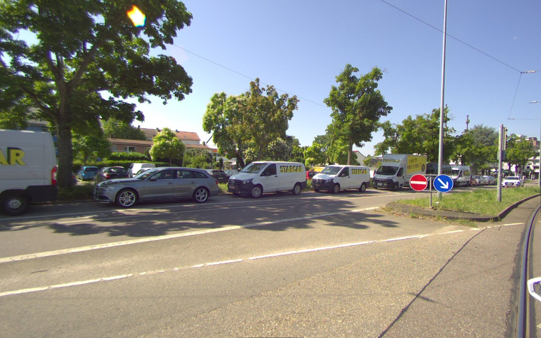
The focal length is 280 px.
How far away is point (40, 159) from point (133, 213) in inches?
129

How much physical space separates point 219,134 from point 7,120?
28.8 m

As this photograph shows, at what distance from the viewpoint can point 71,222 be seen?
277 inches

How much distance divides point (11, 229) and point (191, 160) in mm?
44854

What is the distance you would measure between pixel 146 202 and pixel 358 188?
14988mm

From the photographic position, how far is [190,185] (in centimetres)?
1166

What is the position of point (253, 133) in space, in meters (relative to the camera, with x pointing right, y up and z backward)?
(-1.23, 2.34, -17.81)

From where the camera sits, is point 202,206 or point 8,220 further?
point 202,206

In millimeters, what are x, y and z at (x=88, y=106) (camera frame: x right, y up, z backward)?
(-7562, 2534, -11375)

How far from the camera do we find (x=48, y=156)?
8.66 meters

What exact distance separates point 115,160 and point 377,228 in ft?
131

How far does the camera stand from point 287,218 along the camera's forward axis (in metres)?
8.10

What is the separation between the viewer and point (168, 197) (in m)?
11.2

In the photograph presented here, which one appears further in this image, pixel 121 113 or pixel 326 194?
pixel 326 194

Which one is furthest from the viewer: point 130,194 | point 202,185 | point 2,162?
point 202,185

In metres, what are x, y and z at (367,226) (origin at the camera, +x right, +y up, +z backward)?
(2.53, -1.42, -7.39)

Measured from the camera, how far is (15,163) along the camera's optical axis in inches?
322

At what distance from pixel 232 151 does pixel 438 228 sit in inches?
1461

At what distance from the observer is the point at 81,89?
12.4m

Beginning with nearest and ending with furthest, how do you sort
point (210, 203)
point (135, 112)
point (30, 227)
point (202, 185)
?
1. point (30, 227)
2. point (210, 203)
3. point (202, 185)
4. point (135, 112)

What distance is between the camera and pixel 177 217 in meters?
7.92

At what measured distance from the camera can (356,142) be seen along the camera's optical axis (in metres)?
25.7
